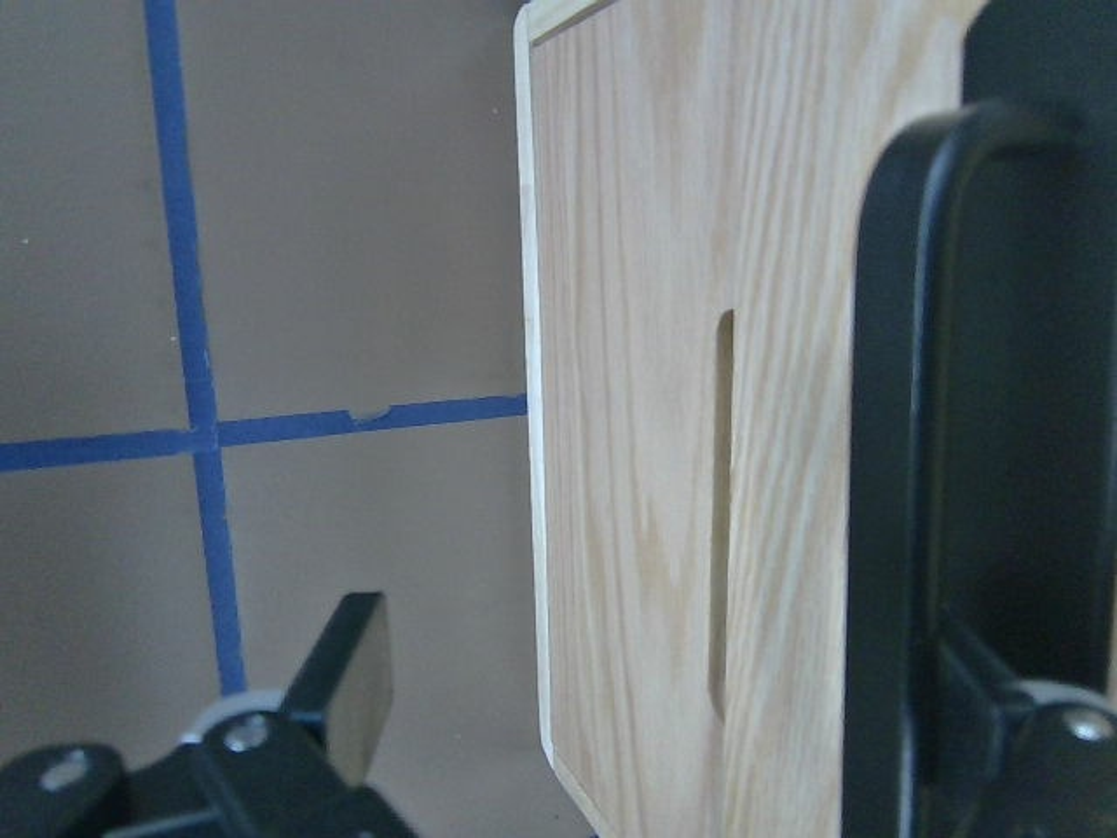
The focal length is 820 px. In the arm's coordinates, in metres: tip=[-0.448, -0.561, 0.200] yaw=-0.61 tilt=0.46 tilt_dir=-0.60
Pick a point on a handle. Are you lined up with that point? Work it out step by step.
Handle: pixel (925, 173)
Where the gripper would land: (396, 425)
Error right in the image ≈ 0.029 m
Error up in the image ≈ 0.080 m
Image right, in the arm's axes = (cos(yaw), sin(yaw)) = (cos(-0.61), sin(-0.61)) = (0.820, -0.573)
Image up, in the arm's axes = (-sin(yaw), cos(yaw)) = (0.573, 0.820)
Move = error right * image right + error up * image up = 0.029 * (0.820, -0.573) + 0.080 * (0.573, 0.820) = (0.070, 0.049) m
Goal = tip + move = (-0.448, -0.561) + (0.070, 0.049) = (-0.378, -0.512) m
Distance to move = sqrt(0.070^2 + 0.049^2) = 0.085 m
Lined up (within 0.02 m)? 0.085 >= 0.02, so no
